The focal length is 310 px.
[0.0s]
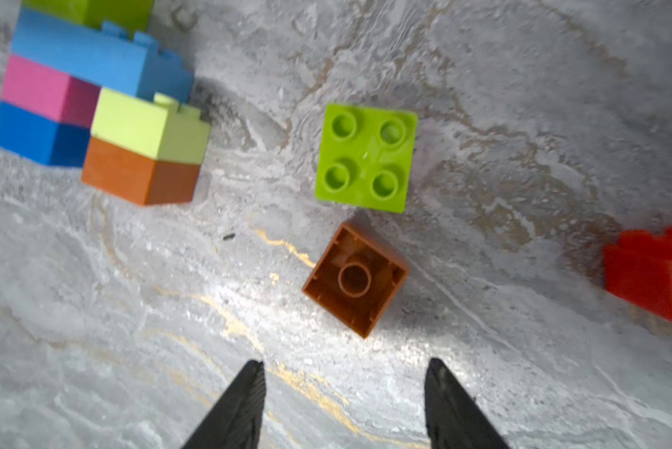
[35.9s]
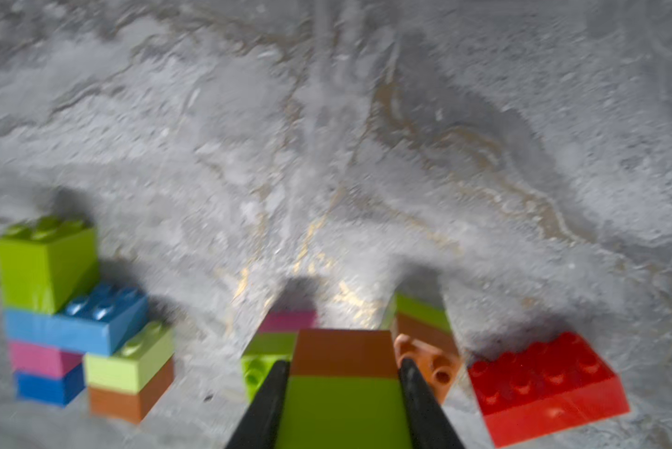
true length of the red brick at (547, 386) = 6 centimetres
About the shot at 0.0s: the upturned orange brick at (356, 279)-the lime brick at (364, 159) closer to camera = the lime brick
